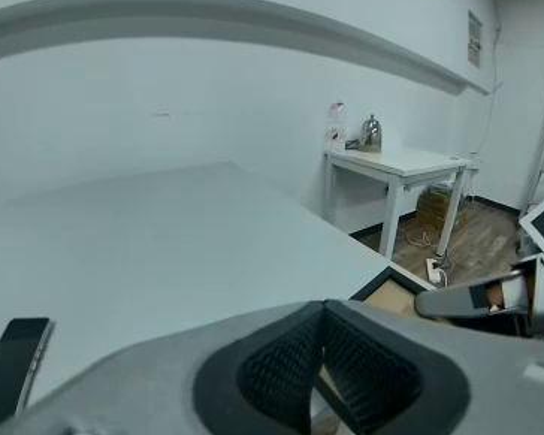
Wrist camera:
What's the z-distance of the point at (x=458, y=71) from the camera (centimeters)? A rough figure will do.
130 cm
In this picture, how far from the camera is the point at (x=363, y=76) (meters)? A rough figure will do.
1.20 m
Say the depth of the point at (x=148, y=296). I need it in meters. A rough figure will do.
0.30 m
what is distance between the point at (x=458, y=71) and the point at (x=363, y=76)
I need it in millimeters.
1089 mm
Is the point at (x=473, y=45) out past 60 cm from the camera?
yes
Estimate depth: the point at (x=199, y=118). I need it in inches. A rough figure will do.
40 in
